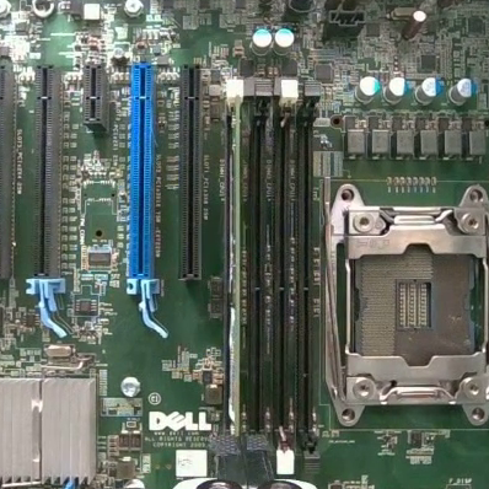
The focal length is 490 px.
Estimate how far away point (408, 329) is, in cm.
20.7
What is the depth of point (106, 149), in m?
0.212
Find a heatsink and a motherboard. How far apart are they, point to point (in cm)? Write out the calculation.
Heatsink: pixel (41, 420), depth ~ 20.0 cm
Motherboard: pixel (284, 211), depth ~ 20.9 cm
Offset in the image plane ~ 13.4 cm
Depth offset = 20.9 - 20.0 = 0.9 cm
Straight-line distance = sqrt(offset in the image plane**2 + depth offset**2) = sqrt(13.4**2 + 0.9**2) = 13.4 cm
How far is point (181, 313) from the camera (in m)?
0.210
